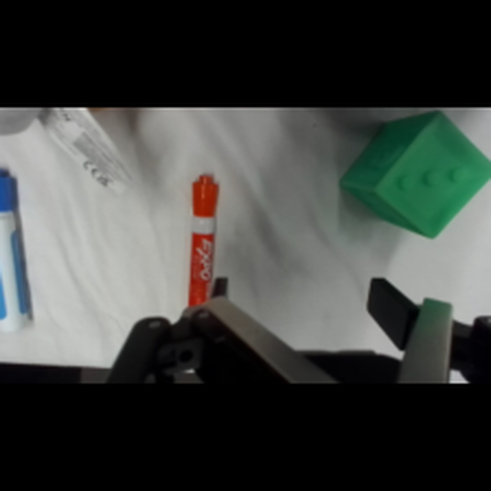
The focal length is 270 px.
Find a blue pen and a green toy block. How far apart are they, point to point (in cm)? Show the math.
Blue pen: at (9, 255), depth ≈ 19.8 cm
Green toy block: at (421, 169), depth ≈ 15.5 cm
Difference in the image plane ≈ 28.4 cm
Depth difference = 19.8 - 15.5 = 4.3 cm
Total distance = √(difference in the image plane² + depth difference²) = √(28.4² + 4.3²) = 28.7 cm
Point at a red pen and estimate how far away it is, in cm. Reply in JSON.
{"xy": [202, 242], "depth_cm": 19.8}
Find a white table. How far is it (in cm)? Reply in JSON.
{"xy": [297, 231], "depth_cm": 21.5}
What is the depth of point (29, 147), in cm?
18.3
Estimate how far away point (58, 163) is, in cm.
18.7
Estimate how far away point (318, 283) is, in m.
0.231
